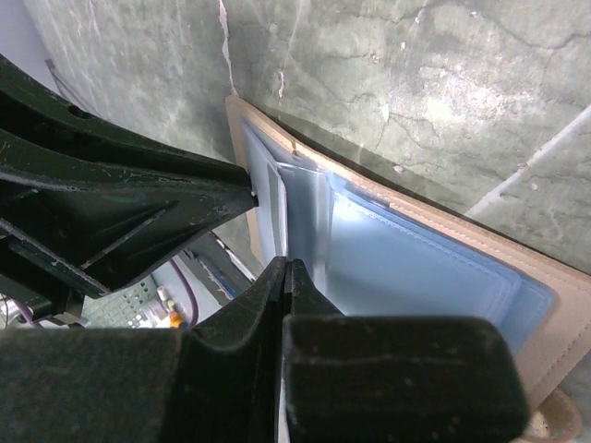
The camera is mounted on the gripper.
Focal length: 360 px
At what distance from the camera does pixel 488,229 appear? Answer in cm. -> 9.6 centimeters or so.
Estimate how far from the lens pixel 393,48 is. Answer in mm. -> Somewhere near 92 millimeters.
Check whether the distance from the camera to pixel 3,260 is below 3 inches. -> Nope
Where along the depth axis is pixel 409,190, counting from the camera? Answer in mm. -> It's 111 millimeters away.
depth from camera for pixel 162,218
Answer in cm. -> Close to 16.4 centimeters.
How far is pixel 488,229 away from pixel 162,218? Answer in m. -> Approximately 0.132 meters.
